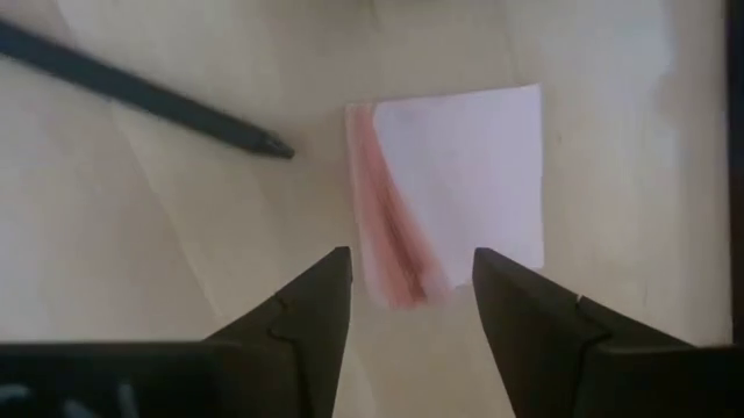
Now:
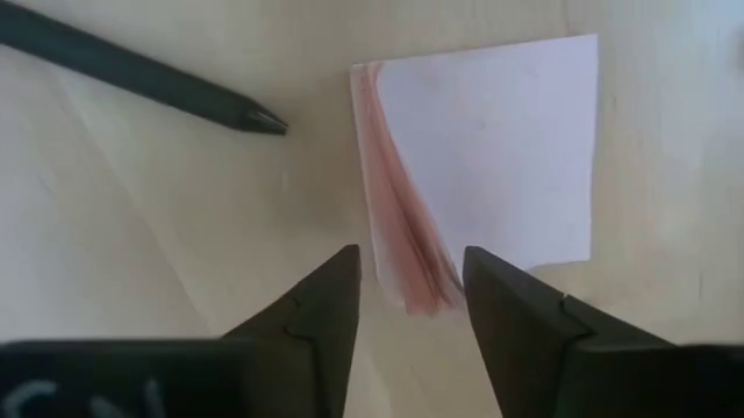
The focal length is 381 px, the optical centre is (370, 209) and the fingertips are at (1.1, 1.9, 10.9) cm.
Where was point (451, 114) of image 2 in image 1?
[429, 145]
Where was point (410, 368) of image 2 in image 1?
[391, 359]
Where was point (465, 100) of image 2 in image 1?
[440, 134]
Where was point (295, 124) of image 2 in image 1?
[300, 151]
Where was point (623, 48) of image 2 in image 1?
[563, 96]
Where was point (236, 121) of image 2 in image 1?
[251, 147]
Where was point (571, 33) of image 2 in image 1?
[518, 84]
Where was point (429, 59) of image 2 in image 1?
[411, 102]
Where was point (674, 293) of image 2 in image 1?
[620, 297]
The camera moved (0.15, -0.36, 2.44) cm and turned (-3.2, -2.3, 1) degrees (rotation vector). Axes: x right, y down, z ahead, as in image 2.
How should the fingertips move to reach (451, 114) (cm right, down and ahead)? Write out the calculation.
Match in image 1: (429, 145)
Lens distortion: small
Corrected for the turn = (429, 145) rotated by (3.2, 2.3, -1) degrees = (444, 121)
Parallax in x = 444 - 451 = -7 px, too small to triangulate
Depth: about 11.4 cm
Right of the camera = (x - centre x) * depth / focal length = (451 - 370) * 11.4 / 381 = 2.4 cm
Down from the camera = (y - centre y) * depth / focal length = (114 - 209) * 11.4 / 381 = -2.8 cm
Offset = (right, down, depth) - fingertips = (2.4, -2.8, 11.4) - (1.1, 1.9, 10.9) = (1.3, -4.7, 0.5) cm
Between the fingers? no
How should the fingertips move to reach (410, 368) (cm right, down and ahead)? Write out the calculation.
Match in image 1: (391, 359)
Lens distortion: small
Corrected for the turn = (391, 359) rotated by (3.2, 2.3, -1) degrees = (408, 335)
Parallax in y = 335 - 368 = -33 px
Pixels from centre = 335 - 209 = 126 px
Depth = (focal length * move down - pixels from centre * move ahead) / parallax = (381 * (-0.36) - 126 * 2.44) / (-33) = (-137.16 - 307.44) / (-33) = -444.6 / (-33) = 13.5 cm
Right of the camera = (x - centre x) * depth / focal length = (410 - 370) * 13.5 / 381 = 1.4 cm
Down from the camera = (y - centre y) * depth / focal length = (368 - 209) * 13.5 / 381 = 5.6 cm
Offset = (right, down, depth) - fingertips = (1.4, 5.6, 13.5) - (1.1, 1.9, 10.9) = (0.3, 3.7, 2.6) cm
Between the fingers? no
